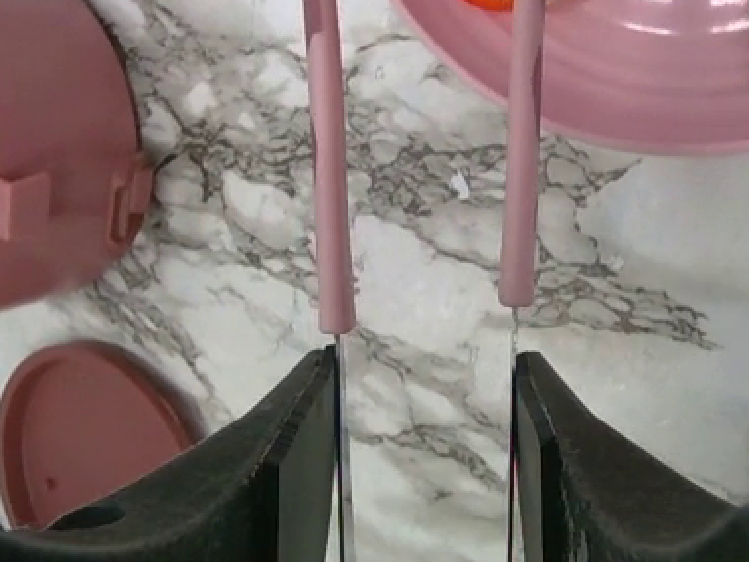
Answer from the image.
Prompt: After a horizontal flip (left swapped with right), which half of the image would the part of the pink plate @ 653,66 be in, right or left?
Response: left

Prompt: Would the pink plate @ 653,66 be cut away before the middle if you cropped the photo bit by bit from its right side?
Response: yes

